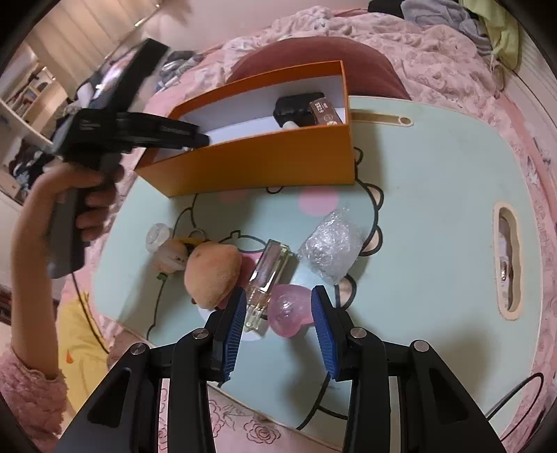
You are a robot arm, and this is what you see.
I want to know how far point x=432, y=322 is from the camera.
Answer:
Looking through the camera, point x=432, y=322 is about 114 millimeters away.
Find the orange box and give the pixel.
Answer:
x=251, y=167
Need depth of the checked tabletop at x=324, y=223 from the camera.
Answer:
The camera can't see the checked tabletop from here.
